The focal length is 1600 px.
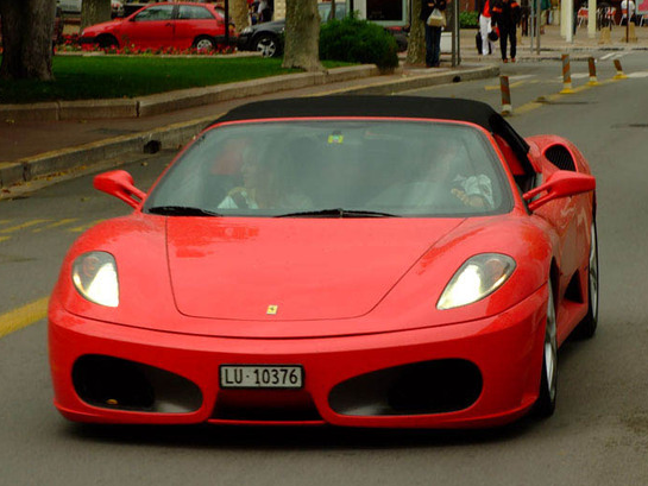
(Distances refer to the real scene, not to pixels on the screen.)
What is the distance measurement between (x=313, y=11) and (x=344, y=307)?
26752mm

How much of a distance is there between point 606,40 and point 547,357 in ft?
164

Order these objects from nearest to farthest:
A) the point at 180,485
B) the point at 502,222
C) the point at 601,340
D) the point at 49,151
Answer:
the point at 180,485 < the point at 502,222 < the point at 601,340 < the point at 49,151

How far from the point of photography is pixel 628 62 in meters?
40.1

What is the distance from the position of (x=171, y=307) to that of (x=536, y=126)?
16.0 meters

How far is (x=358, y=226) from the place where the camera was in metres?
6.11

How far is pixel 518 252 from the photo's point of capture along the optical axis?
19.0ft

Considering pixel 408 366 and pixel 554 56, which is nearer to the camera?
pixel 408 366

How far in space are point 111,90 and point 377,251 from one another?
59.2ft

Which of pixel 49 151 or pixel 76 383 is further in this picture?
pixel 49 151

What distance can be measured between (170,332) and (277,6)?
5975cm

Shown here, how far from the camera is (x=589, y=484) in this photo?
5.05 metres

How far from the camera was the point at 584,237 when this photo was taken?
291 inches

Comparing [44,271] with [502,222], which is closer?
[502,222]

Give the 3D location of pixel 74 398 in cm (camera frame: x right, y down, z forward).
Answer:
(-88, 55, 567)

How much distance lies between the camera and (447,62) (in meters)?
39.2

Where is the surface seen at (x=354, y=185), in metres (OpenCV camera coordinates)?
(0.12, -0.23, 6.46)

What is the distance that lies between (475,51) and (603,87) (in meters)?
19.6

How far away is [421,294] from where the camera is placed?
548 centimetres

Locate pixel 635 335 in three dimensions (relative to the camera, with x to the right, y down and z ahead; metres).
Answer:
(1.49, 0.44, 7.64)

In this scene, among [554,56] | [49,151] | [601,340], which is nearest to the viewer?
[601,340]

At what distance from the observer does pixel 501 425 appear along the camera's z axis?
5.74 metres

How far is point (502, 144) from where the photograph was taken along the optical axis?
7.34m
